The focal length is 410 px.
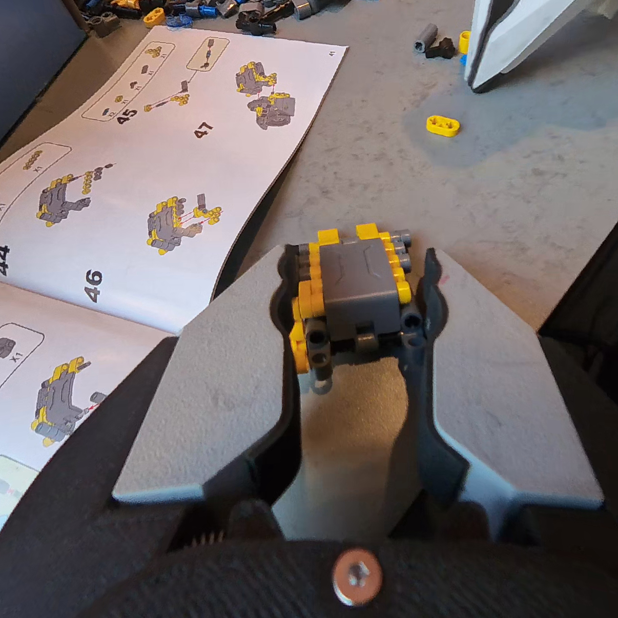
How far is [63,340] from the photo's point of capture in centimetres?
16.3

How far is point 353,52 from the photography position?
221mm

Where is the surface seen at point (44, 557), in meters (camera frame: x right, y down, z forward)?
(-0.034, 0.033, 0.062)

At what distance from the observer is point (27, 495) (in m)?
0.07

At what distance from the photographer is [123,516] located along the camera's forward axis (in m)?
0.07

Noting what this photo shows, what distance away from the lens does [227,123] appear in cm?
21.1

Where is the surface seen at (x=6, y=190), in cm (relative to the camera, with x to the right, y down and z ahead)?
(-13.0, -5.3, 19.8)

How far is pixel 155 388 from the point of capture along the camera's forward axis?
0.09 metres

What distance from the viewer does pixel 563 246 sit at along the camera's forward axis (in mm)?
152

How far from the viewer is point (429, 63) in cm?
20.8

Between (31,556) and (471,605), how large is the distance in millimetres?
57

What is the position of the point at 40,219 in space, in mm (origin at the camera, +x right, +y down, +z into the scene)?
(-110, -39, 188)

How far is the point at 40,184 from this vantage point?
0.20 metres
